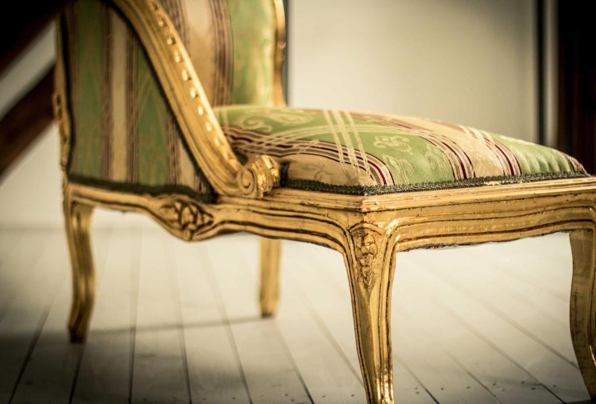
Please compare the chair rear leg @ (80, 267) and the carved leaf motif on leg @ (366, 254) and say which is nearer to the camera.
carved leaf motif on leg

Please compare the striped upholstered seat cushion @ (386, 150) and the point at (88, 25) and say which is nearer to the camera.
striped upholstered seat cushion @ (386, 150)

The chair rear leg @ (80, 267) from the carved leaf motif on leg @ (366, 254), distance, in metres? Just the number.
0.892

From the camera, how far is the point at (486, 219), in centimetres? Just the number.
167.2

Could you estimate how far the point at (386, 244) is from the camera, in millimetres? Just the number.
1575

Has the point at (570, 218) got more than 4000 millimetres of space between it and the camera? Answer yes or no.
no

